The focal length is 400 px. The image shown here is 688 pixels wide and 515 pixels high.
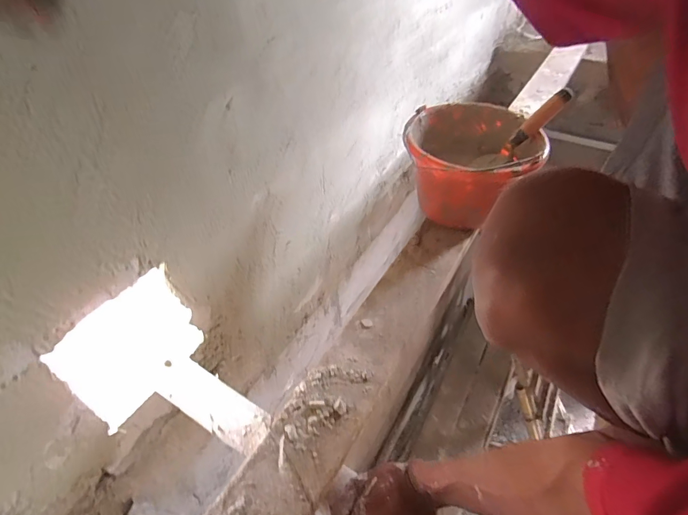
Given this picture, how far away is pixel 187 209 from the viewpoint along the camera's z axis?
1.964ft

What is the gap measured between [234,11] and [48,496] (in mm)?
733

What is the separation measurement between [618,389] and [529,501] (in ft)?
0.46

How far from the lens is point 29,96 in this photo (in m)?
0.38

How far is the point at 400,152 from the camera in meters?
1.23

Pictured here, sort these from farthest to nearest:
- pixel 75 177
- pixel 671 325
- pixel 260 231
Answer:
pixel 260 231, pixel 75 177, pixel 671 325

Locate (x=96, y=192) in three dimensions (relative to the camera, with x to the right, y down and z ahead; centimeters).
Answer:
(-29.4, -7.7, 47.3)

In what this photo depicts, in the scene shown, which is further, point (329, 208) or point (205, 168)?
point (329, 208)

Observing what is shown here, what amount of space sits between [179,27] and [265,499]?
0.57 metres

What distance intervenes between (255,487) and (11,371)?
314 mm

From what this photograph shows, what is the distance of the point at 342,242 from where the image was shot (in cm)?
111.6

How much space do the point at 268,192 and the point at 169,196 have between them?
21.0 centimetres

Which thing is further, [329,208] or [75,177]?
[329,208]

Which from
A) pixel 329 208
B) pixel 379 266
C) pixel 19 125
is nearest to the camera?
pixel 19 125

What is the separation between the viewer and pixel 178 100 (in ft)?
1.72

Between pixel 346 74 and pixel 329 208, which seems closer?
pixel 346 74

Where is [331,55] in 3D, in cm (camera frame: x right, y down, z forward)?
(-2.4, -38.3, 75.5)

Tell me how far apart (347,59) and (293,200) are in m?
0.31

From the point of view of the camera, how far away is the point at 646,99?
0.45 m

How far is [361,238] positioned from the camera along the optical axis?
1.21 meters

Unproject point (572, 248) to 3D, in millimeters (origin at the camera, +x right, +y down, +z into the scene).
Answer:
(122, -5, 214)

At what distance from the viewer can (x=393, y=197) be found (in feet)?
4.28

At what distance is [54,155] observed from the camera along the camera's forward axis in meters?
0.42
